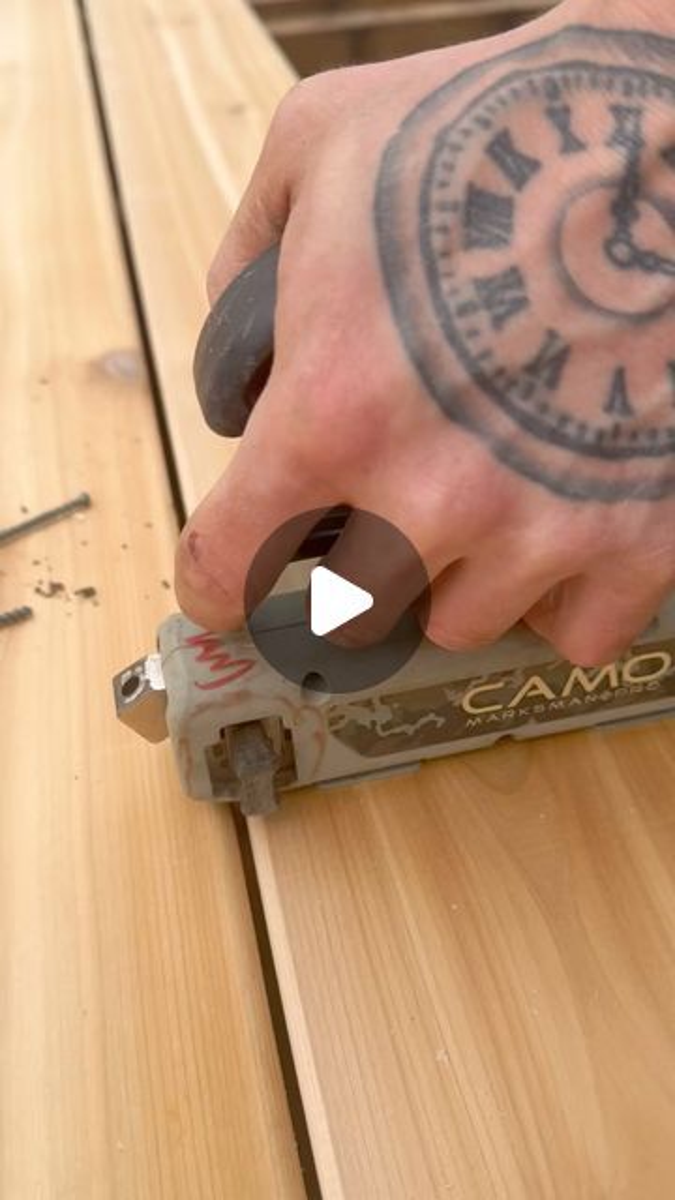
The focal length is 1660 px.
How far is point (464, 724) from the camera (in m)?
0.50
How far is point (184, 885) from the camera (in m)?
0.48
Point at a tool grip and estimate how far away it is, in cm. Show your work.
Location: (250, 370)
Edge pixels: (227, 287), (299, 557)
Span in the image = √((299 - 227)² + (557 - 287)²) = 279 px
Actual span ≈ 7.5 cm
Distance = focal length × actual span / span in the image = 1660 × 7.5 / 279 = 44.6 cm
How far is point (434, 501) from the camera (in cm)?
42.8
